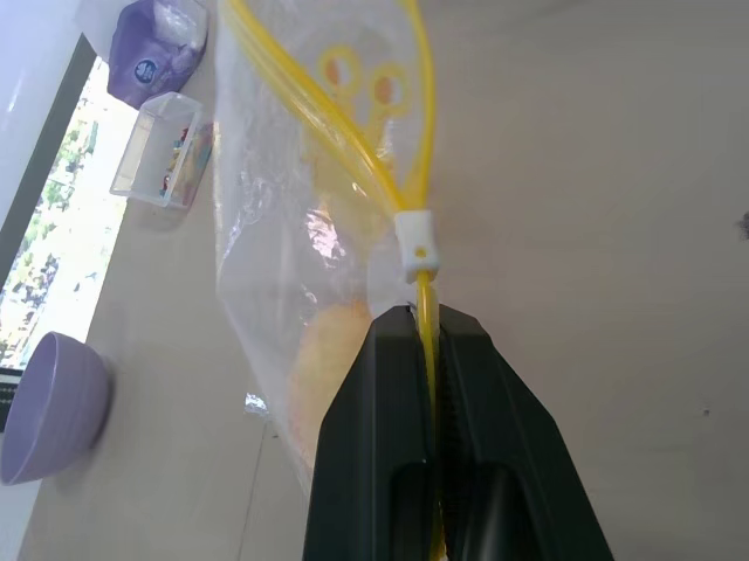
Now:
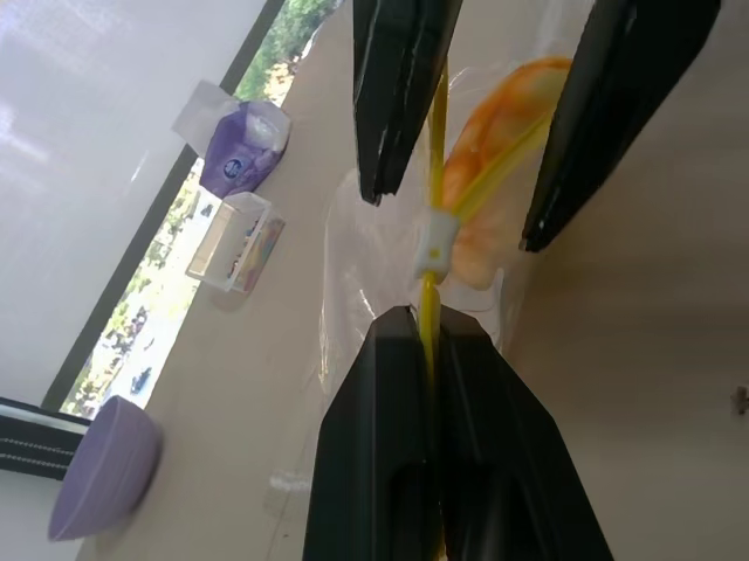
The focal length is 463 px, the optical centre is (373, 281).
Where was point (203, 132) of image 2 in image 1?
[102, 27]
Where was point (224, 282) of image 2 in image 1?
[157, 198]
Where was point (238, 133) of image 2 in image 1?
[146, 27]
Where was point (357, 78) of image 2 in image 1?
moved
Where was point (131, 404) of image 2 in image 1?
[70, 339]
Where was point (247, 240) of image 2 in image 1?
[177, 151]
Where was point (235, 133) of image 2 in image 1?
[143, 27]
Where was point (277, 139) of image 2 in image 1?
[195, 34]
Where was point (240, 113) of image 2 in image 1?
[146, 2]
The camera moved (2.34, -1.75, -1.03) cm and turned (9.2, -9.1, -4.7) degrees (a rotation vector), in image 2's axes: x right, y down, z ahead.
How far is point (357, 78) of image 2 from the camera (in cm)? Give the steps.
In image 1: it moved, so can't triangulate
Depth by eye ~ 7.8 cm
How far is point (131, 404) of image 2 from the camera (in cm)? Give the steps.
In image 1: (70, 339)
Lens distortion: small
With the camera's turn undone = (70, 339) rotated by (-9.2, 9.1, 4.7) degrees = (153, 387)
Shift in x = 153 - 131 = 22 px
Pixels from centre = 153 - 373 = -220 px
Depth = (focal length * move right - pixels from centre * move ahead) / shift = (463 * 2.34 - (-220) * (-1.03)) / 22 = (1083.42 - 226.6) / 22 = 856.82 / 22 = 38.9 cm
